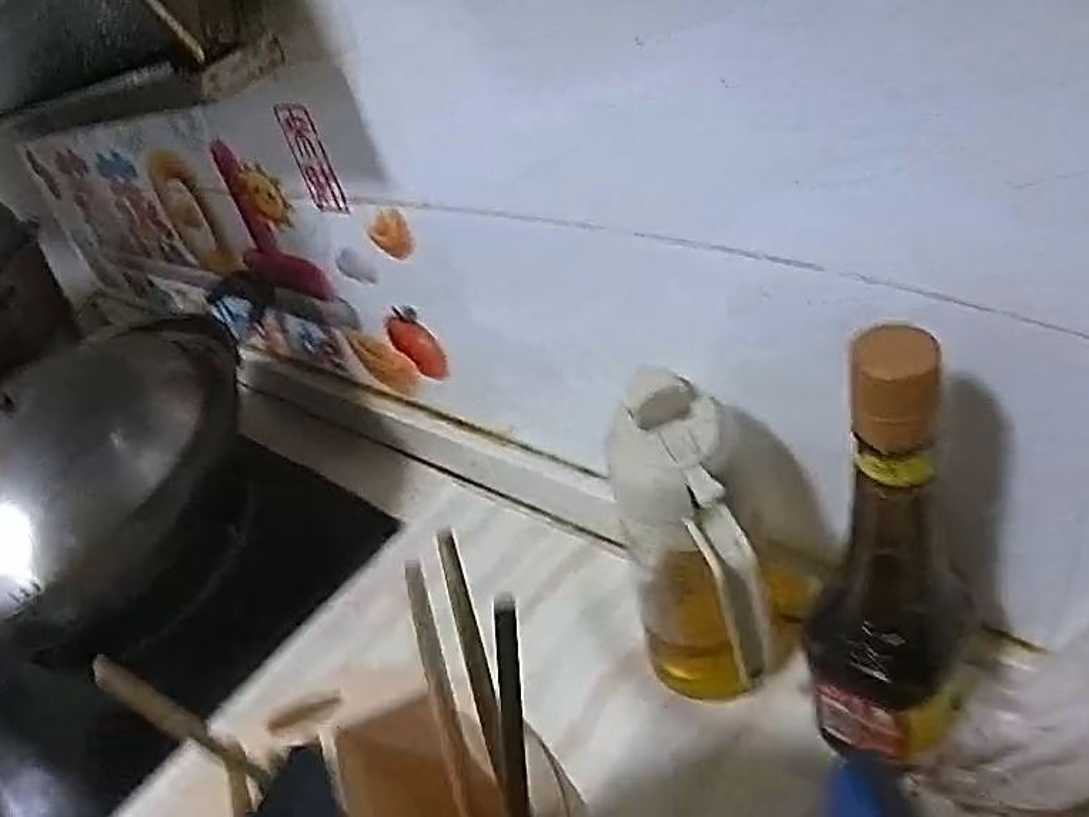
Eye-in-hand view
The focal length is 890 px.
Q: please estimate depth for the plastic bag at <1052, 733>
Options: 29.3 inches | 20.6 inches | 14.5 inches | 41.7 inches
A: 14.5 inches
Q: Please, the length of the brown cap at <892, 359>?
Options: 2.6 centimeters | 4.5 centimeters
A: 4.5 centimeters
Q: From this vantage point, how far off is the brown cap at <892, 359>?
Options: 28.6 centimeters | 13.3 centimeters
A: 28.6 centimeters
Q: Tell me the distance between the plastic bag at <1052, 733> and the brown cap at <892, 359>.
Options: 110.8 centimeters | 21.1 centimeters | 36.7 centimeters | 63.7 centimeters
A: 21.1 centimeters
